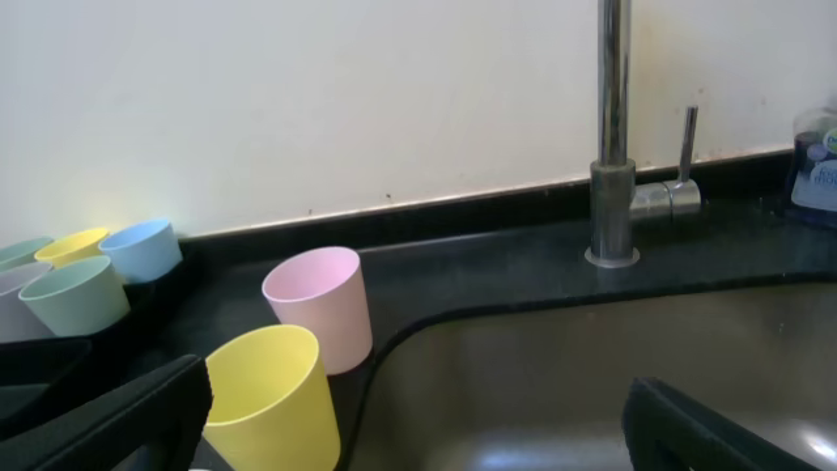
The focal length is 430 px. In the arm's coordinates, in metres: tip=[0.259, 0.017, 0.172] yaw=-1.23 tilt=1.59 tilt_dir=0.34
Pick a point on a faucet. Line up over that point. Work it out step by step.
Faucet: at (623, 203)
Spot straight below the gripper: below the picture
Error right in the picture ≈ 0.157 m
Error up in the picture ≈ 0.284 m
Picture right, in the arm's axes = (cos(yaw), sin(yaw)) = (cos(-1.23), sin(-1.23)) = (0.334, -0.942)
Picture up, in the arm's axes = (-sin(yaw), cos(yaw)) = (0.942, 0.334)
Move = error right · picture right + error up · picture up = 0.157 · (0.334, -0.942) + 0.284 · (0.942, 0.334) = (0.320, -0.053) m
New position = tip + move = (0.259, 0.017) + (0.320, -0.053) = (0.579, -0.036) m
Length of the move = √(0.320² + (-0.053)²) = 0.324 m
Lined up already (within 0.02 m)? 0.324 ≥ 0.02, so no
